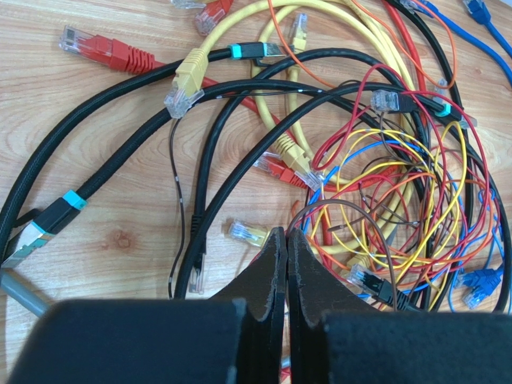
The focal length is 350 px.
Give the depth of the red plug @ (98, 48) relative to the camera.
171 millimeters
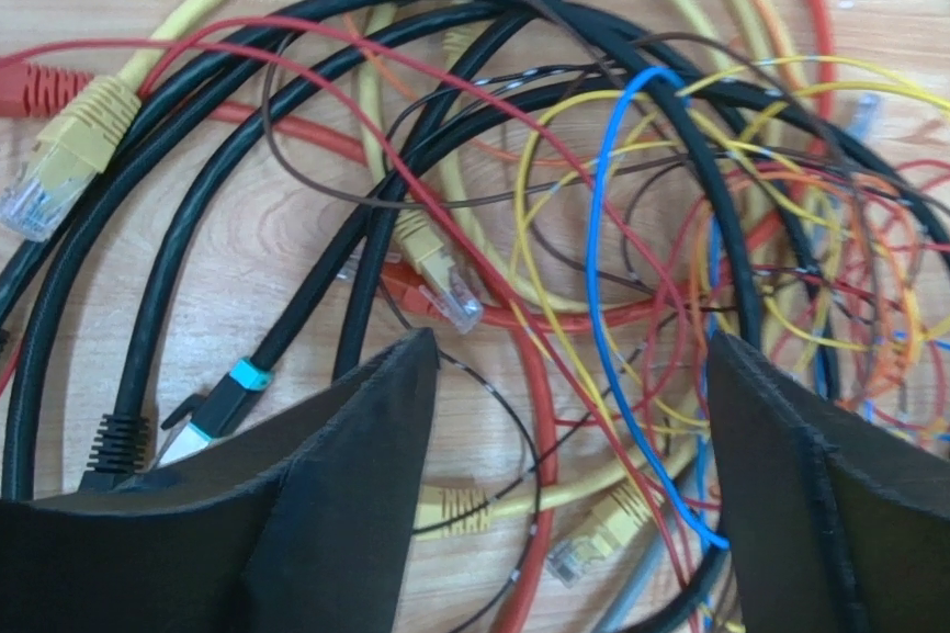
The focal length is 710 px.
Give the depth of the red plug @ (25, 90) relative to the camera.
177 millimeters
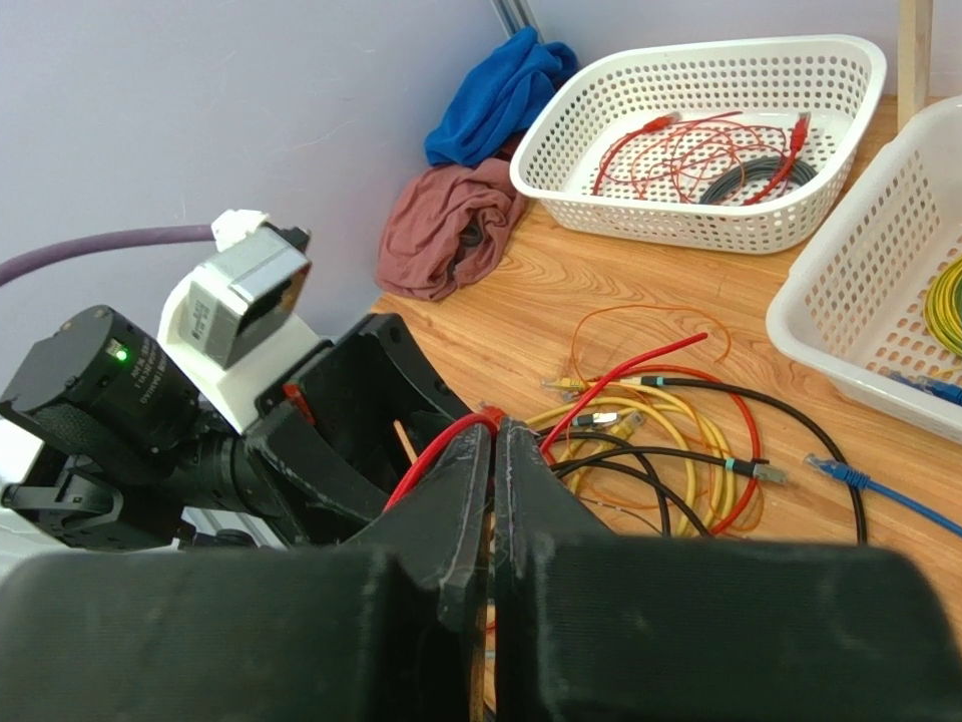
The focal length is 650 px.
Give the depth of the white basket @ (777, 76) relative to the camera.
676 millimeters
